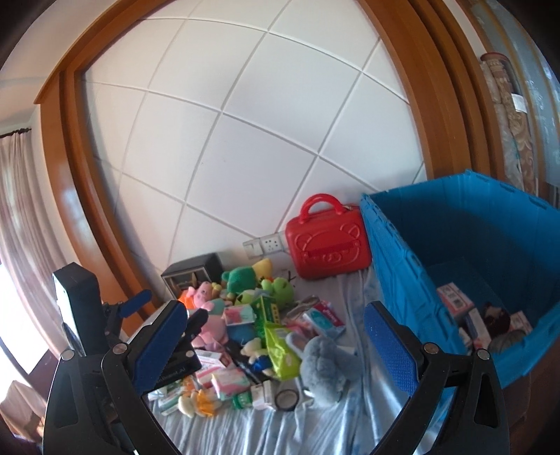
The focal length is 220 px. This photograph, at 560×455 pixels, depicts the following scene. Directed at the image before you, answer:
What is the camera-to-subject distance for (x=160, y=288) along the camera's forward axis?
42.70 inches

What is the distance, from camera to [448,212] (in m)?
0.52

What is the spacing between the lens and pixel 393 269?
28.9 cm

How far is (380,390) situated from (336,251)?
0.48 m

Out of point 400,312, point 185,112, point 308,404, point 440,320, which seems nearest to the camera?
point 440,320

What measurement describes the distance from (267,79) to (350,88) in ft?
1.07

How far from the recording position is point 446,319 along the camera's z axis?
142 millimetres

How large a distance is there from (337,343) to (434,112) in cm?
87.0

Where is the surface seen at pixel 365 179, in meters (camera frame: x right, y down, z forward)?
(0.359, -0.239, 0.791)

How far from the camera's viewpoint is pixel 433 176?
64.6cm

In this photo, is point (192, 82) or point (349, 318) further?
point (192, 82)

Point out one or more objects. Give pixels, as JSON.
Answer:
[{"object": "blue-grey cloth", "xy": [245, 431]}]

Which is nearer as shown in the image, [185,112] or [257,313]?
[257,313]

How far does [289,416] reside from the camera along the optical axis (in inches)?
13.74

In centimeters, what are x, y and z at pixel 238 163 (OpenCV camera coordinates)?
(-14.6, -29.7, 81.1)

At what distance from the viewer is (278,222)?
89.2cm

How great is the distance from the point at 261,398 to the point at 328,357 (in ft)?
0.61

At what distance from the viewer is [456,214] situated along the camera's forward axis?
0.52m
